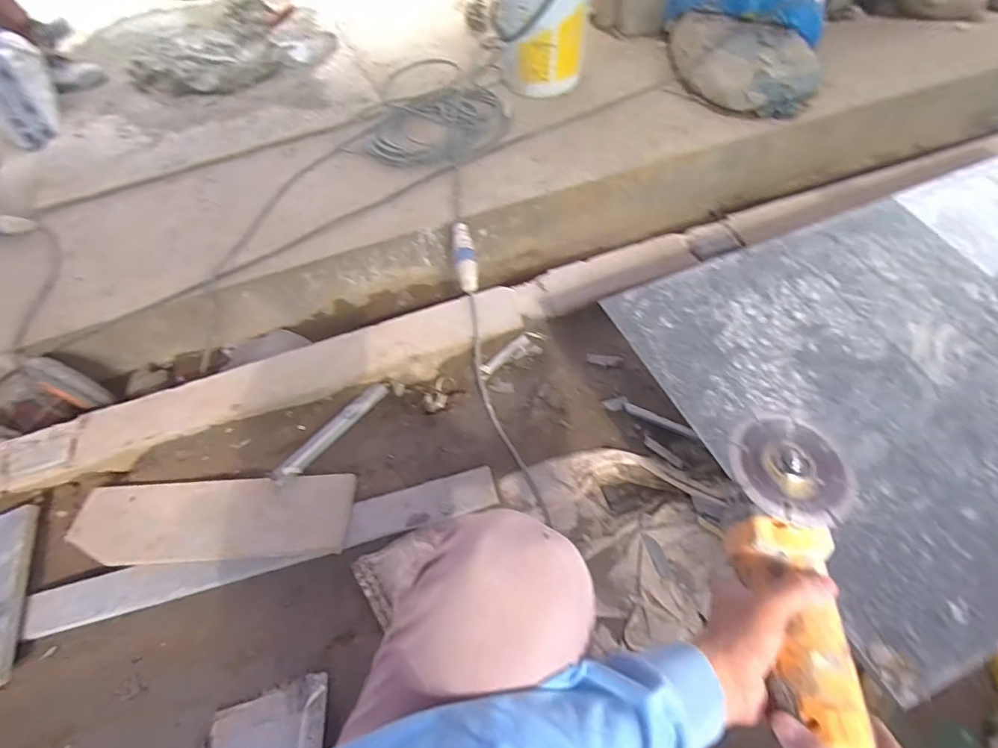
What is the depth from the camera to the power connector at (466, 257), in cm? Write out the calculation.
Edge pixels: (457, 222), (471, 293)
Real size across the view ≈ 17.8 cm
Size in pixels = sqrt((471 - 457)^2 + (293 - 222)^2) = 72 px
Focal length ≈ 480 px
Depth = focal length * real size / size in pixels = 480 * 17.8 / 72 = 118.7 cm
